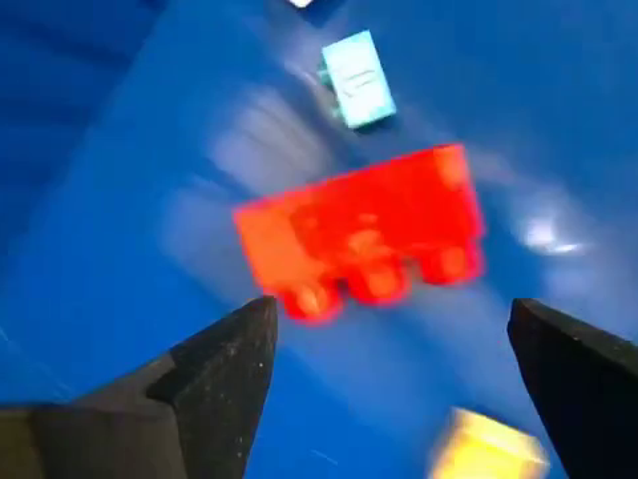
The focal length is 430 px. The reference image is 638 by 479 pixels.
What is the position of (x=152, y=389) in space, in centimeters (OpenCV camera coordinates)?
(-2.4, 2.1, 6.3)

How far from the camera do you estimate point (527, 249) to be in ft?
0.651

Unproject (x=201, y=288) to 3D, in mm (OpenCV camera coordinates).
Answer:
(-61, 26, 232)

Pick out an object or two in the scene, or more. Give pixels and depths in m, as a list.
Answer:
- red block (362, 232): 0.180 m
- teal block (358, 80): 0.187 m
- yellow block (488, 446): 0.202 m

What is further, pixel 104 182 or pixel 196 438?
pixel 104 182

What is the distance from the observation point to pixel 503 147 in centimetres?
19.3

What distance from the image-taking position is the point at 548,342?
0.083 meters

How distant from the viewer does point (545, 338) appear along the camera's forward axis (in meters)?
0.084

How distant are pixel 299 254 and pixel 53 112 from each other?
0.414 feet

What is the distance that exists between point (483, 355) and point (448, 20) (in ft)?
0.530

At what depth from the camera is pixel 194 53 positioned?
211mm

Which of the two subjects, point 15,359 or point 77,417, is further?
point 15,359

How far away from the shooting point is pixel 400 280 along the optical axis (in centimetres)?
19.2

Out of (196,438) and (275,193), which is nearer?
(196,438)

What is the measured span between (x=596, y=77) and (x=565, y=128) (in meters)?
0.025

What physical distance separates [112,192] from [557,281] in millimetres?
230

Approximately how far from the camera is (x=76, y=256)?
0.793 ft

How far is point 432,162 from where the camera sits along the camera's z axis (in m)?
0.168
